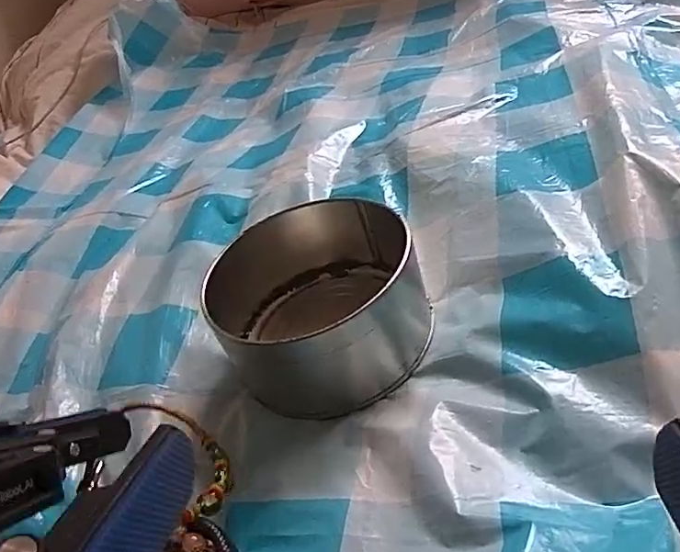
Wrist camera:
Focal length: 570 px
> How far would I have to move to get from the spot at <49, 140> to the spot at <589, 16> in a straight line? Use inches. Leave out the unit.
26.3
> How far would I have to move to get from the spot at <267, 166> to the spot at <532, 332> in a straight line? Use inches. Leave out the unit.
10.5
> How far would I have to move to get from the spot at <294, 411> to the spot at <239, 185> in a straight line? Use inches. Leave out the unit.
8.6
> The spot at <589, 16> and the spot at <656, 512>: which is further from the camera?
spot at <589, 16>
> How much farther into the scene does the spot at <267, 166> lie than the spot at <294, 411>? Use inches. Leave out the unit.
7.2
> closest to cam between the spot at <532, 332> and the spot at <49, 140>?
spot at <532, 332>
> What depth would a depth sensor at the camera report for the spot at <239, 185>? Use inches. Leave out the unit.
16.3
